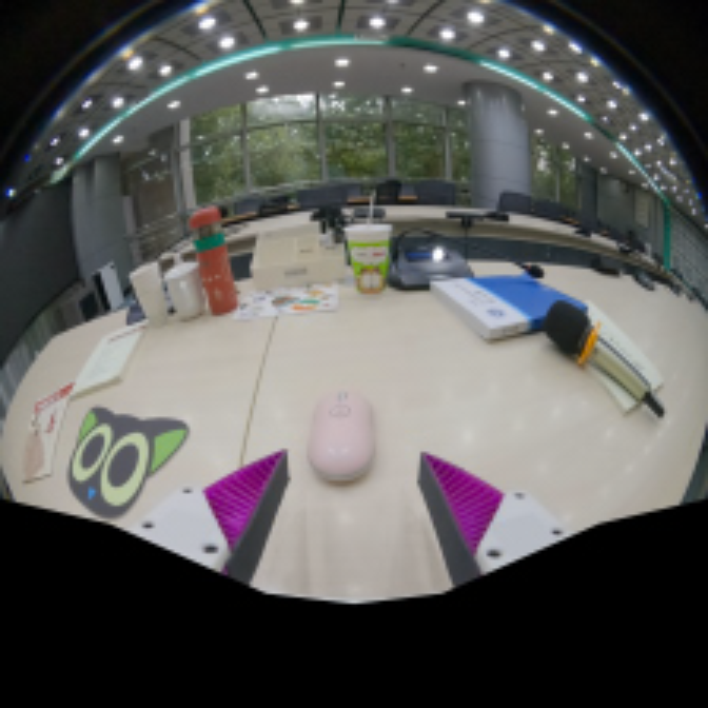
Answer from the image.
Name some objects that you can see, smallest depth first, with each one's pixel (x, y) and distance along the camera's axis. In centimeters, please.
- pink computer mouse: [339, 447], 21.8 cm
- blue and white box: [497, 308], 41.5 cm
- white mug: [146, 282], 45.1 cm
- white mug: [184, 282], 46.3 cm
- paper cup with straw: [368, 244], 46.4 cm
- red bottle: [216, 270], 47.5 cm
- black microphone: [532, 270], 50.9 cm
- sticker sheet: [323, 298], 54.3 cm
- black conference phone: [418, 257], 58.1 cm

